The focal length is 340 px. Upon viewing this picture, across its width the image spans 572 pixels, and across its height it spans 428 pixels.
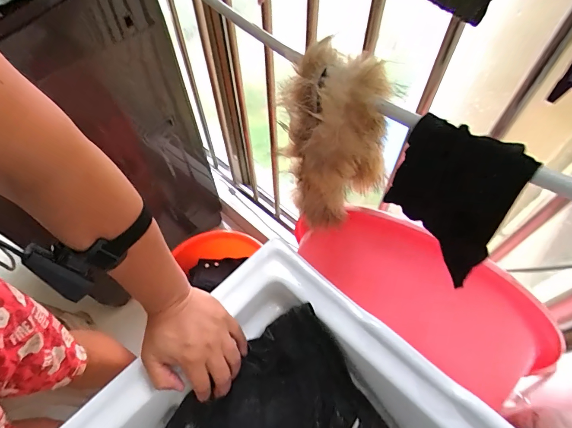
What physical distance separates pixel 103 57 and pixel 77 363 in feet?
3.209

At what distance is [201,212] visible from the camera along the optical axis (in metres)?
1.582

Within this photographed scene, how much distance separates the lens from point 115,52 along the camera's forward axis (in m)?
1.125

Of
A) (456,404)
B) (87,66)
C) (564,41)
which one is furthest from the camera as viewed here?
(87,66)

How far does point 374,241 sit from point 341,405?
0.252 meters

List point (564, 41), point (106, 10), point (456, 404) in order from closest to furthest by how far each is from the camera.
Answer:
point (564, 41) → point (456, 404) → point (106, 10)

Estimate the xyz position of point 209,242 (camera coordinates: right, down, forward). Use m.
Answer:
(-0.234, 0.087, 1.045)

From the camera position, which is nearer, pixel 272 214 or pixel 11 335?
pixel 11 335

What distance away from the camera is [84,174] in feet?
0.938

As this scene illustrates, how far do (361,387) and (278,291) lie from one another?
172 millimetres

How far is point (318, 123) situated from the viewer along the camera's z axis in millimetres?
418

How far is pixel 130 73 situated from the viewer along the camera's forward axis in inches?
45.94

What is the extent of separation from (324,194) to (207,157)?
877mm

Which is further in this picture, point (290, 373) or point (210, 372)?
point (290, 373)

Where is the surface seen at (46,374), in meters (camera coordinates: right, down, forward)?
(-0.428, 0.287, 0.608)

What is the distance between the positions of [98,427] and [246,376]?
0.183 m

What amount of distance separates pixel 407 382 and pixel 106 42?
1276 mm

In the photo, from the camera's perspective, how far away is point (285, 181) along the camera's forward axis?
1352 mm

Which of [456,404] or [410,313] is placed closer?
[456,404]

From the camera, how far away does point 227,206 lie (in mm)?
1379

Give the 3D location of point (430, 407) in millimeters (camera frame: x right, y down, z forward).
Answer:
(174, 234, 411)

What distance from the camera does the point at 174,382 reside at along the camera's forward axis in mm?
409

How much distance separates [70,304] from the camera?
1208 mm
